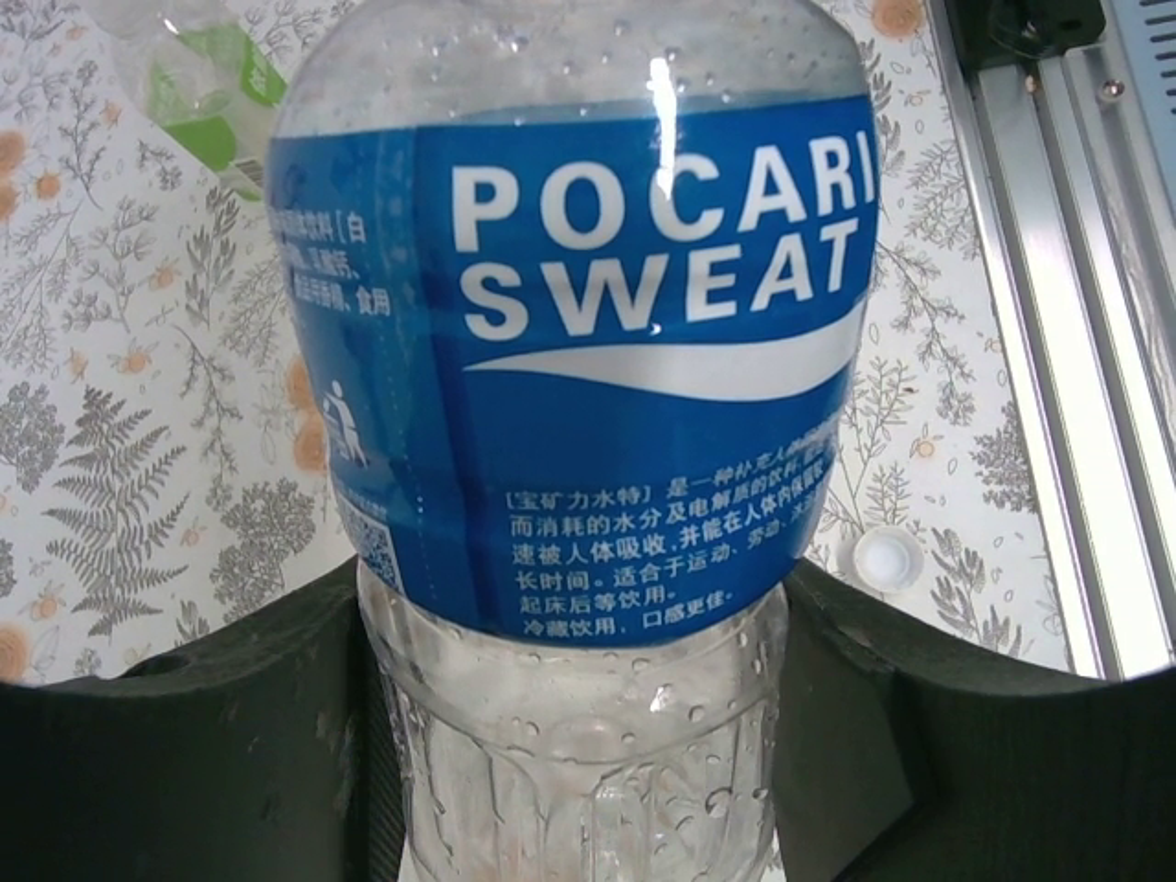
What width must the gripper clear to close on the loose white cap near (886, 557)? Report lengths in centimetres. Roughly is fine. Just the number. 3
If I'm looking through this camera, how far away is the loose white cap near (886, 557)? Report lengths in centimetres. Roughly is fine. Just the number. 34
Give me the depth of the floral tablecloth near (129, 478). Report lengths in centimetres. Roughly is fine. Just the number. 43
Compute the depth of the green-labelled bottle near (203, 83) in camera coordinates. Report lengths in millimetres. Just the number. 354
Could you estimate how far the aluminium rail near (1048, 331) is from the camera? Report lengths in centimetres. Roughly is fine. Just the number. 35
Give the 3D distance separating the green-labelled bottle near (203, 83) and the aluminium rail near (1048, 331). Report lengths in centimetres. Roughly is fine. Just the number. 44
